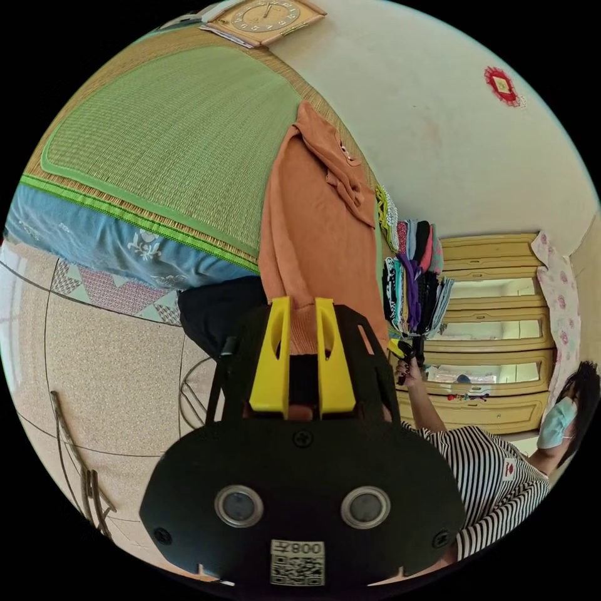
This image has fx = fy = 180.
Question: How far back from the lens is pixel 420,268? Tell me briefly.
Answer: Close to 100.9cm.

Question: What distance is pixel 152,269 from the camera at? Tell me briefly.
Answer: About 24.0cm.

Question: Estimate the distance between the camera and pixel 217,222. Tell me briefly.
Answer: Roughly 22.5cm from the viewpoint.

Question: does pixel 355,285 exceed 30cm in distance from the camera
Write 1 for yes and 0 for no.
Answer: 1

